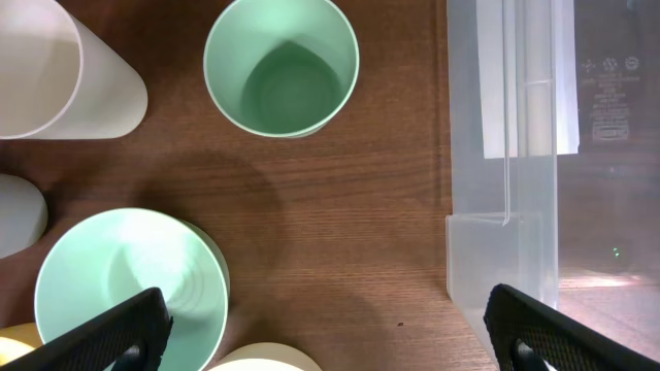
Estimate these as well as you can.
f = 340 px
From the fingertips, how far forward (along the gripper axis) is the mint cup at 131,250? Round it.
Approx. 13 centimetres.
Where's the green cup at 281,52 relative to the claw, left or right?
It's left for the green cup at 281,52.
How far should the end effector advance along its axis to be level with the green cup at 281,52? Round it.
18 centimetres ahead.
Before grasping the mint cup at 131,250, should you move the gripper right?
No.
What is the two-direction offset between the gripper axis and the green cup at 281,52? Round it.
Move the gripper 3 centimetres to the left and 5 centimetres up.
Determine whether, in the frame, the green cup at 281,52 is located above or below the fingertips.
The green cup at 281,52 appears above the fingertips in the frame.
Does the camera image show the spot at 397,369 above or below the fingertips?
In the camera image, the spot at 397,369 is below the fingertips.
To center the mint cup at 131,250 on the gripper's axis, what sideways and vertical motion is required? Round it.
To center the mint cup at 131,250 on the tool axis, the gripper moves 15 centimetres to the left and 8 centimetres down.
